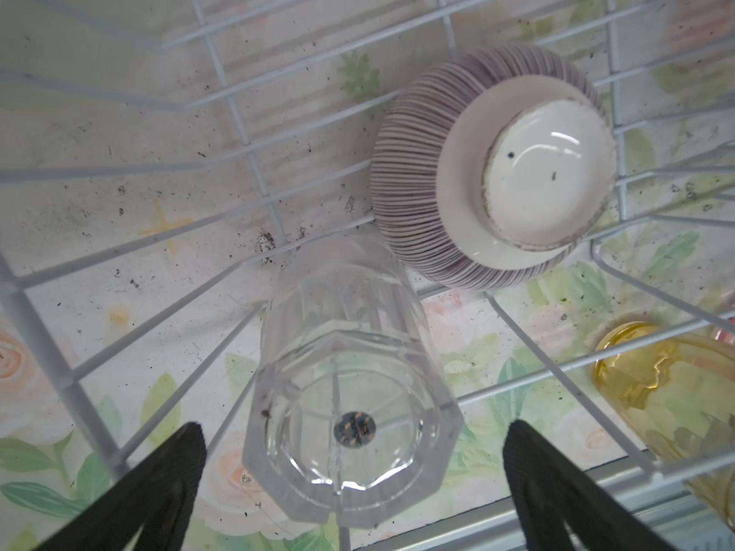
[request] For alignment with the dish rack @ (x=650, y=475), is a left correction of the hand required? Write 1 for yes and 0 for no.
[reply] 0
